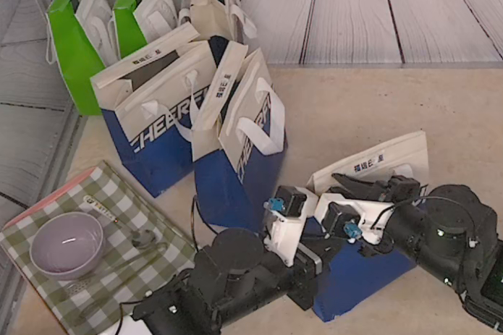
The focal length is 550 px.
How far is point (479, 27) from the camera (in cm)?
119.9
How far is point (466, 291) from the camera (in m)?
0.568
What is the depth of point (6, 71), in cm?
100.8
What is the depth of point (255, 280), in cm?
59.8
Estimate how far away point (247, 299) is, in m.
0.643
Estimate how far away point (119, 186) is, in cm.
101.8
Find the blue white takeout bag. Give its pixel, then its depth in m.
(150, 101), 0.873 m
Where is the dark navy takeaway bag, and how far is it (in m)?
(213, 10), 0.997 m
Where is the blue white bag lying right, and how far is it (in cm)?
(239, 138), 84.0 cm
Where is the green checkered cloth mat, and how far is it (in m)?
(102, 243), 0.889 m
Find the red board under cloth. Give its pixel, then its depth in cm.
(64, 189), 102.5 cm
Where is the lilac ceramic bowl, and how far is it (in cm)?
(69, 244), 92.9 cm
